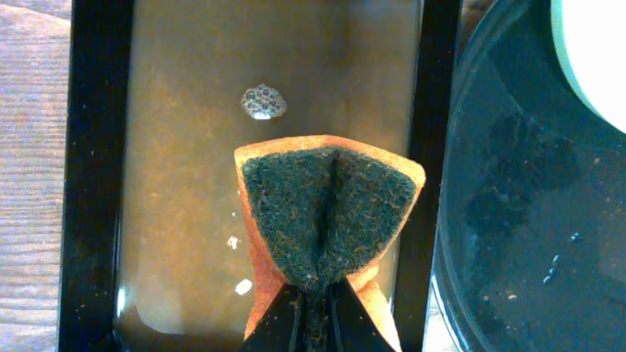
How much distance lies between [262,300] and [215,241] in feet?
0.360

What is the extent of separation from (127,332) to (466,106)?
255 mm

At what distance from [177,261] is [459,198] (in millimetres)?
181

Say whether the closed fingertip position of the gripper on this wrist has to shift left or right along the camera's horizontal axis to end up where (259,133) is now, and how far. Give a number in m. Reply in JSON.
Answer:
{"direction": "left", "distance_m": 0.033}

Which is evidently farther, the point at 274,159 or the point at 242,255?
the point at 242,255

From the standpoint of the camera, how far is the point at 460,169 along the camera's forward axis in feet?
0.651

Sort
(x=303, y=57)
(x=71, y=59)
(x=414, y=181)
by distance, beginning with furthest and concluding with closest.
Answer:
(x=303, y=57), (x=71, y=59), (x=414, y=181)

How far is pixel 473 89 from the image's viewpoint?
196 millimetres

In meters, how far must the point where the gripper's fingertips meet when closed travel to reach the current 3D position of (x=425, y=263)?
0.096

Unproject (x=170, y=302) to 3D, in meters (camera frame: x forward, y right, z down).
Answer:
(0.198, -0.091, 0.079)

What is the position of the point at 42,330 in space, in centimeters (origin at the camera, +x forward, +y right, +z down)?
(19.9, -17.2, 9.7)

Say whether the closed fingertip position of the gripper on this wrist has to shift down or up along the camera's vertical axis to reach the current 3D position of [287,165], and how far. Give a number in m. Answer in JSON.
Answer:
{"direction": "up", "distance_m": 0.037}

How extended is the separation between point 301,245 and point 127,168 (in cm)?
15.7

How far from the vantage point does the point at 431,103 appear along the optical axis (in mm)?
178

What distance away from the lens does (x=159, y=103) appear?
0.191 metres

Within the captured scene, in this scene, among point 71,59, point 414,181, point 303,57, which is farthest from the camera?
point 303,57

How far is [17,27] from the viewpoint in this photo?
0.187m

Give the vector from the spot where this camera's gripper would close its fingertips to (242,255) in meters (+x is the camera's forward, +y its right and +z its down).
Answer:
(0.103, -0.045, 0.015)

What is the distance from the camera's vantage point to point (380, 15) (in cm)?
19.2

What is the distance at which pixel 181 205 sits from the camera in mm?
195

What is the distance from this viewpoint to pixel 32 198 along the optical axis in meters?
0.194

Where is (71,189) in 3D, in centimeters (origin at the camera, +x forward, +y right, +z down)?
(15.4, -11.9, 0.6)

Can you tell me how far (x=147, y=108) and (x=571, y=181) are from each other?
27.0cm

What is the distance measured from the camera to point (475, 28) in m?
0.183

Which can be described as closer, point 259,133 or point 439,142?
point 439,142

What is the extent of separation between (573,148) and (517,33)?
81mm

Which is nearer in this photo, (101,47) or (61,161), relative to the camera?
(101,47)
